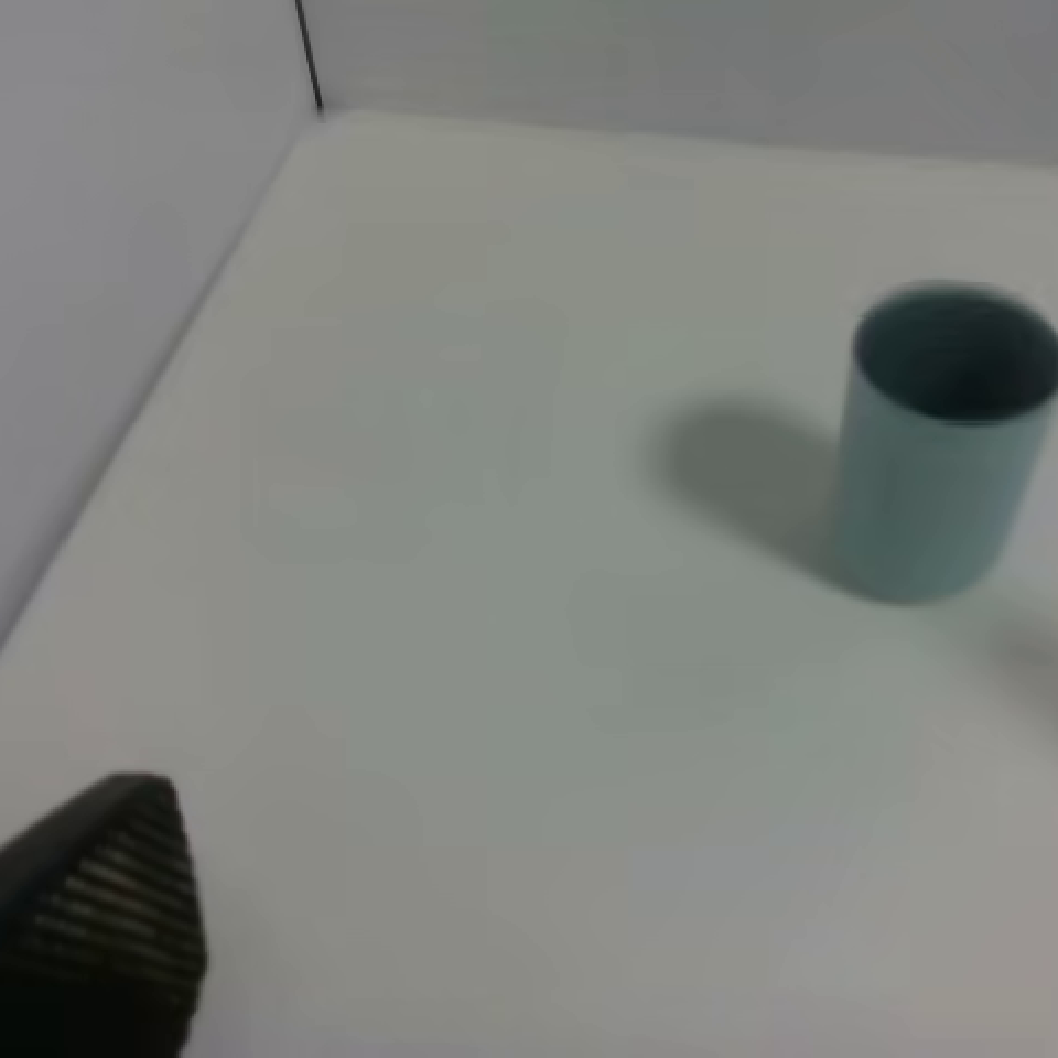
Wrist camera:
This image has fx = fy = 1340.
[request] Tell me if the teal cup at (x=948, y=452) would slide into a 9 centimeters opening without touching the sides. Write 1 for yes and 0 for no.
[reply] 1
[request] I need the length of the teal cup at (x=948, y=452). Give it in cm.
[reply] Approx. 11.3 centimeters.
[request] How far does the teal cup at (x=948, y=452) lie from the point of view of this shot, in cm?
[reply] Approx. 43.3 centimeters.
